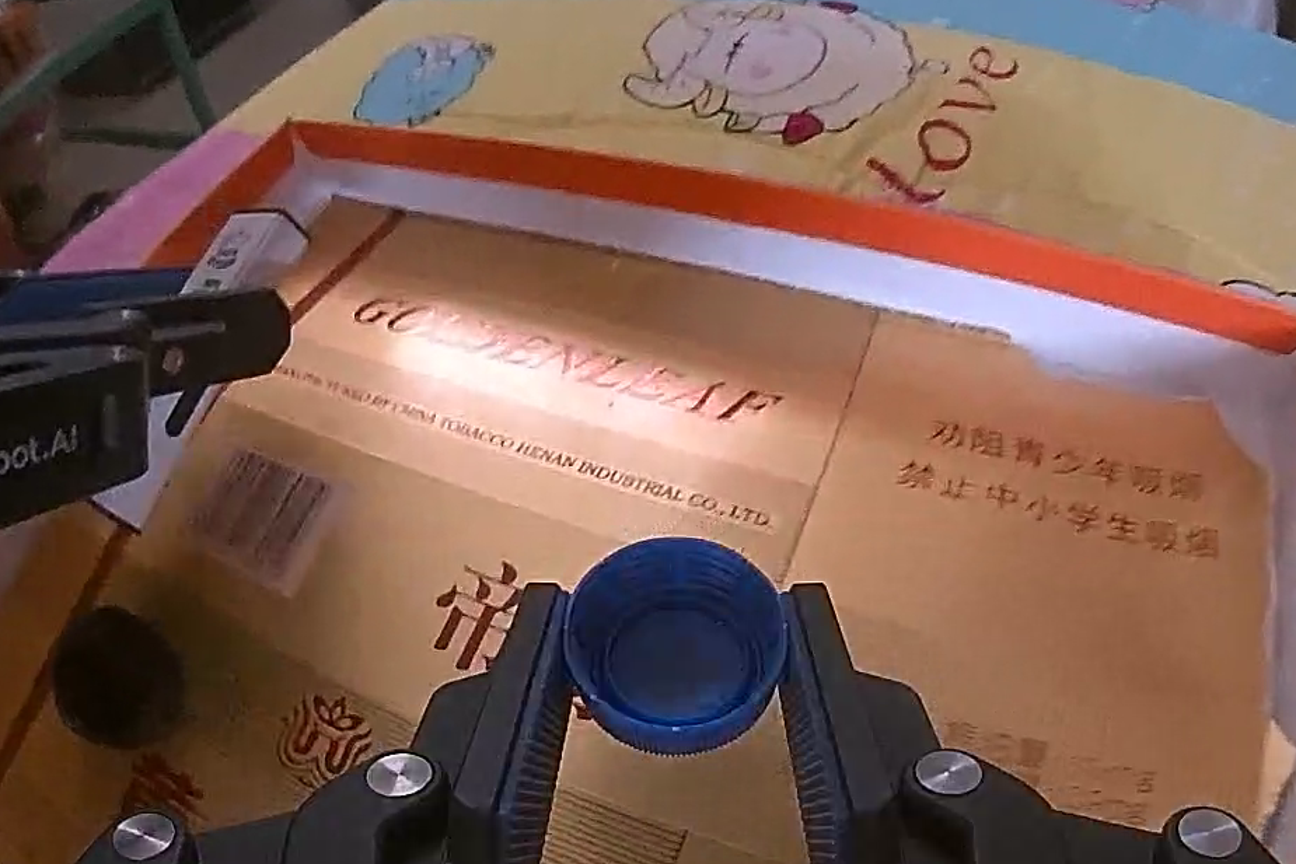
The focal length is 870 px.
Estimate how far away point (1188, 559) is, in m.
0.156
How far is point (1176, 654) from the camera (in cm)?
14.3
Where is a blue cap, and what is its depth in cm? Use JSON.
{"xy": [678, 637], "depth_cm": 11.6}
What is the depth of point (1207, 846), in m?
0.058
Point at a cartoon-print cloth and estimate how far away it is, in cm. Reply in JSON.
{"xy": [1106, 119], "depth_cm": 27.8}
